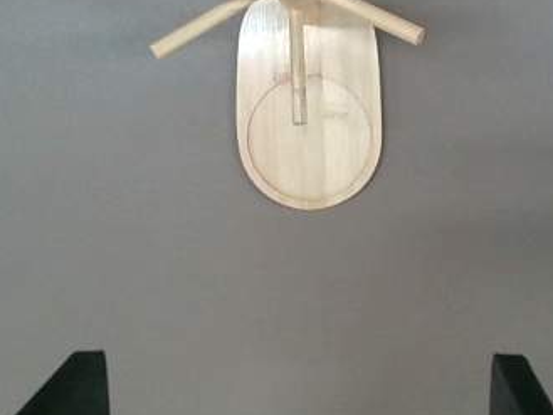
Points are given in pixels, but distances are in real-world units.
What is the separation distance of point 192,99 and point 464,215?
0.29 m

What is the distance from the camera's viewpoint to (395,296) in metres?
0.65

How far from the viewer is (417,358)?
0.66m

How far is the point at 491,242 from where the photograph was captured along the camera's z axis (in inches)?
24.81

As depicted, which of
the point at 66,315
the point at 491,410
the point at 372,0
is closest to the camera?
the point at 491,410

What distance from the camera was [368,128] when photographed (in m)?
0.61

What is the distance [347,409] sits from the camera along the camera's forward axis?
68.1 cm

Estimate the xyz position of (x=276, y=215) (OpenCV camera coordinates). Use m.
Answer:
(0.001, 0.007, 0.646)

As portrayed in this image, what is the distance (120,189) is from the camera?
65.7 cm

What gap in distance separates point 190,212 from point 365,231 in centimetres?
17.3

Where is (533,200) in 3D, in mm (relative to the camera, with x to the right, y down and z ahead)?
(251, -6, 617)

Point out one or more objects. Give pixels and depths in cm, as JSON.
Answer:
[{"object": "rack", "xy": [301, 73], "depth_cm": 44.9}]

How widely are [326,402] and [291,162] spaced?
0.25 metres

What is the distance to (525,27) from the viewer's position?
585 millimetres

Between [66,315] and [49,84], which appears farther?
[66,315]

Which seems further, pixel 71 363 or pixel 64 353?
pixel 64 353

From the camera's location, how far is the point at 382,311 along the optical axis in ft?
2.15

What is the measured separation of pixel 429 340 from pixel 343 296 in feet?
0.32
